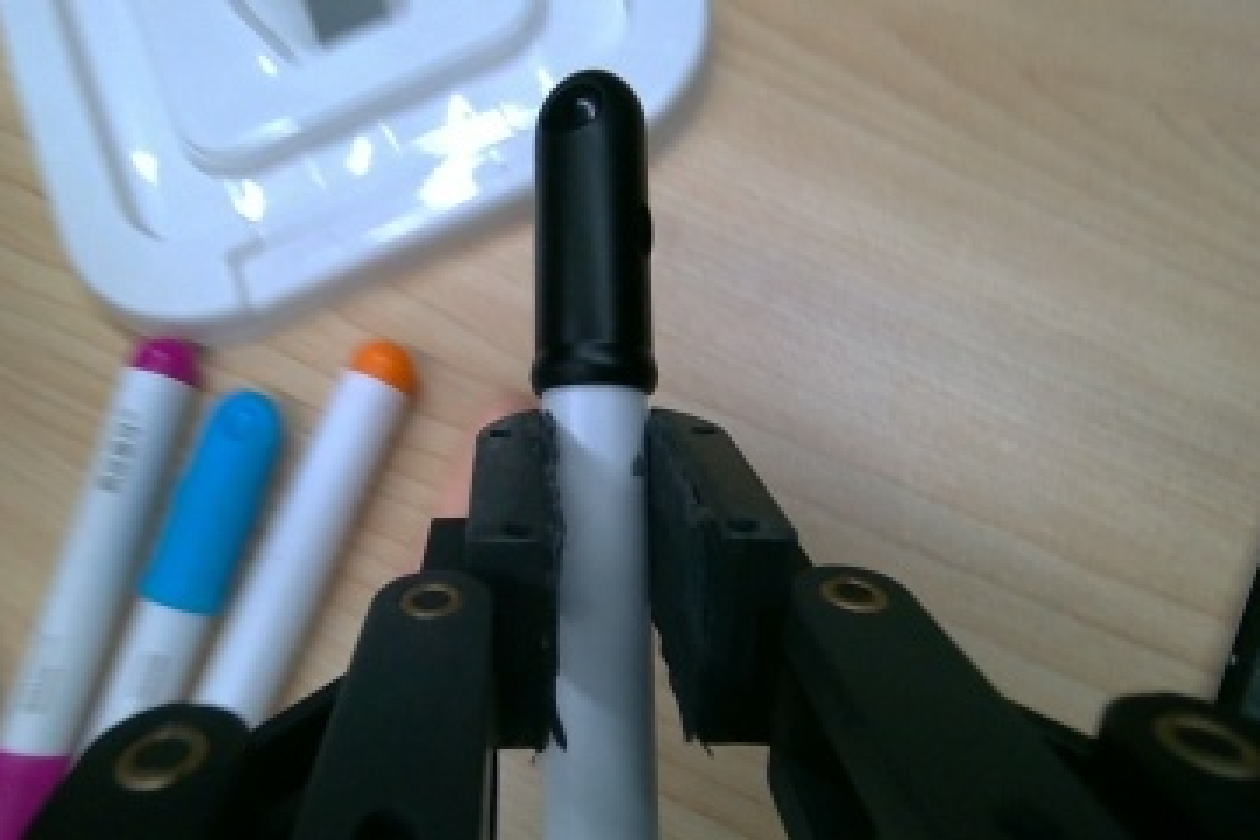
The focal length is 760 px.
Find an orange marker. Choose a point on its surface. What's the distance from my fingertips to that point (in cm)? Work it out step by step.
Where the fingertips would meet: pixel (591, 464), depth ~ 11.2 cm
Orange marker: pixel (267, 624), depth ~ 15.2 cm
Forward = object depth - fingertip depth = 15.2 - 11.2 = 4.0 cm
Right of the fingertips ~ -6.1 cm
Down from the fingertips ~ 3.4 cm
Total distance = sqrt(forward**2 + right**2 + down**2) = sqrt(4.0**2 + (-6.1)**2 + 3.4**2) = 8.0 cm
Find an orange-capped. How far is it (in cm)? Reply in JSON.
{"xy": [379, 358], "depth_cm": 16.4}
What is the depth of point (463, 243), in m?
0.182
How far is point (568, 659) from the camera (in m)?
0.090
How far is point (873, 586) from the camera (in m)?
0.072
